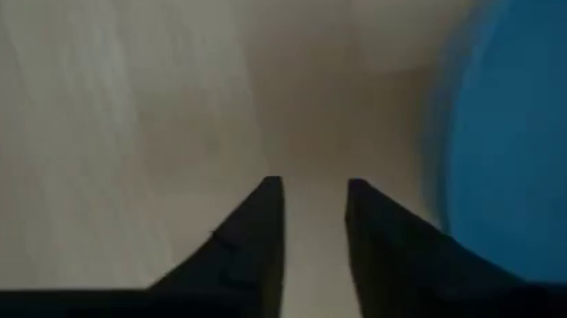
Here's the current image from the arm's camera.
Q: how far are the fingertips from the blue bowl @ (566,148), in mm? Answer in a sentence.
Right now, the blue bowl @ (566,148) is 86 millimetres from the gripper tips.
